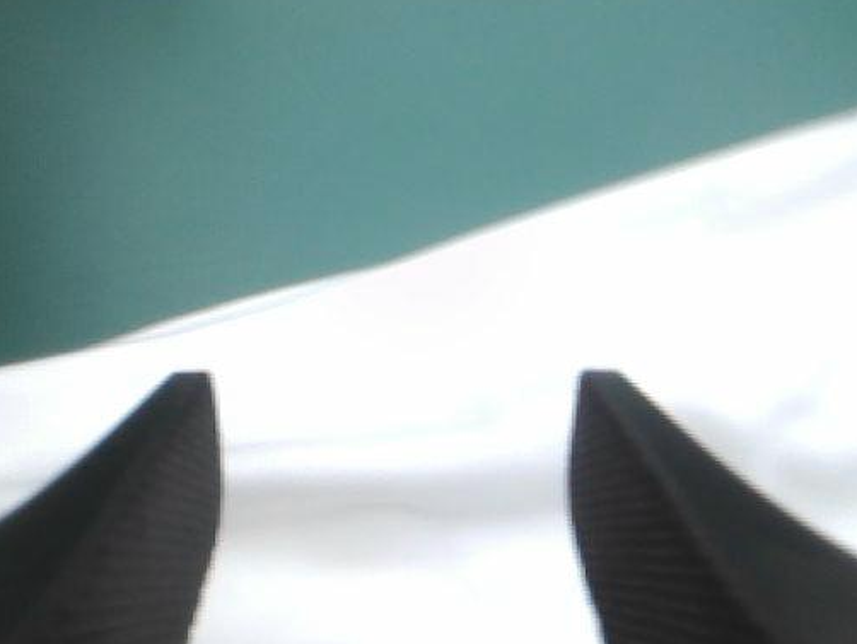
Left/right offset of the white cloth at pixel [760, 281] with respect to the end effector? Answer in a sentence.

That's 12.6 cm right.

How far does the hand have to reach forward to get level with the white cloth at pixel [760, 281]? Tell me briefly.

Something like 16.3 cm.

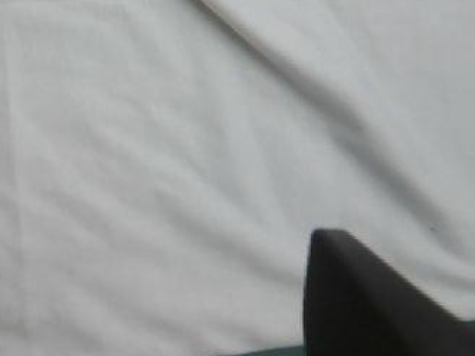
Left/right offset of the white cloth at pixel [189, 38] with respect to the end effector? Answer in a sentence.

That's 2.6 cm right.

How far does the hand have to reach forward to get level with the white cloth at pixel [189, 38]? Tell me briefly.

Something like 20.9 cm.

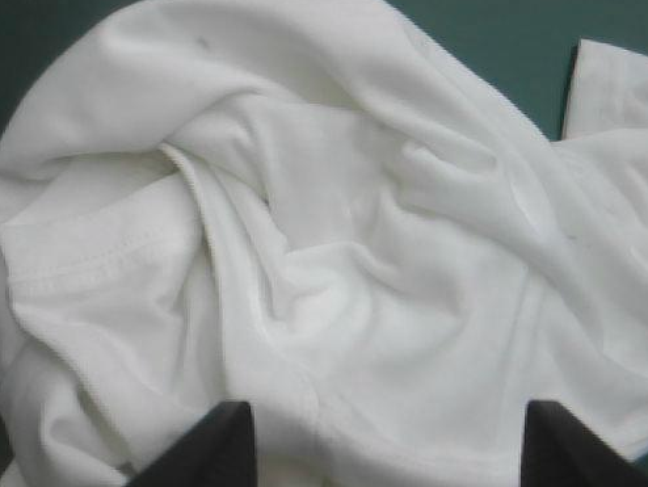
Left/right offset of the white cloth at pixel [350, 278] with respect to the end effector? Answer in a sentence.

That's 1.4 cm left.

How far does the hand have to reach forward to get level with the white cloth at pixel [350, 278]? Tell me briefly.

Something like 12.4 cm.

